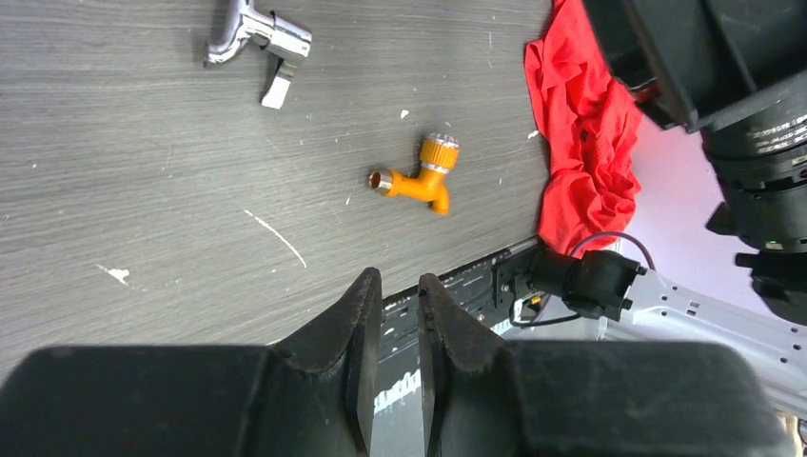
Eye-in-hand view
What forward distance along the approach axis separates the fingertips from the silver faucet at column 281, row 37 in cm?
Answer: 20.4
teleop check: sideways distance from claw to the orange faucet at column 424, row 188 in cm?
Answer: right: 2.5
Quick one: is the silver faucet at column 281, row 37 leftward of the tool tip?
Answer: yes
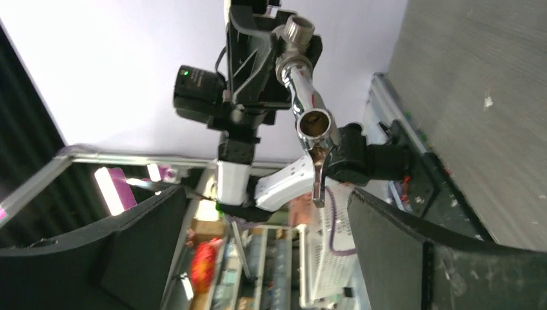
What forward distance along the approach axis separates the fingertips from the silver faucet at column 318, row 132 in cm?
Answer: 4.5
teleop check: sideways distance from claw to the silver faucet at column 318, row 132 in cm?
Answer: right: 3.4
